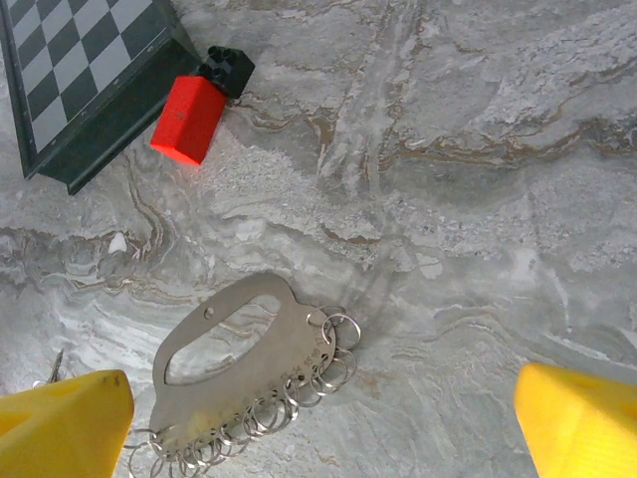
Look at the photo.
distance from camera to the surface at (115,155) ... 13.9 inches.
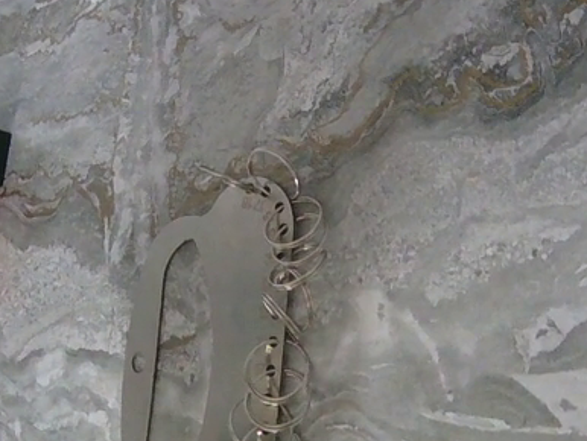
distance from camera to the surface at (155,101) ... 10.7 inches.
